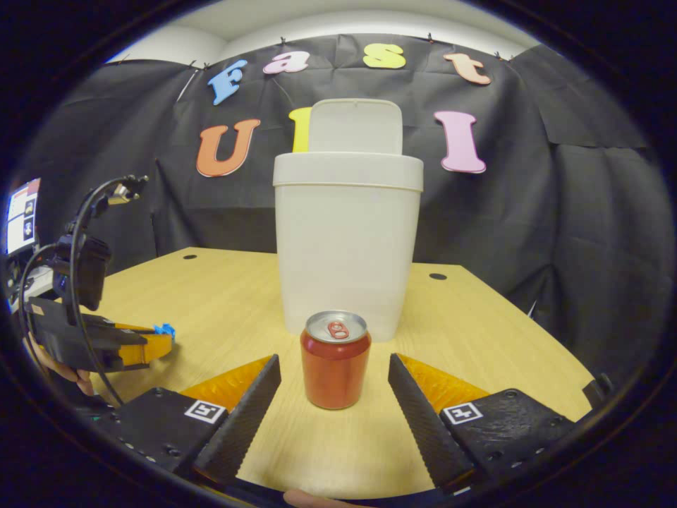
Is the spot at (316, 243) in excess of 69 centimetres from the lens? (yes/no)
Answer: No.
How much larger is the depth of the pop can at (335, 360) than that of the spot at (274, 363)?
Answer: 2.8 centimetres.
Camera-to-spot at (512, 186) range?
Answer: 59.9 centimetres.
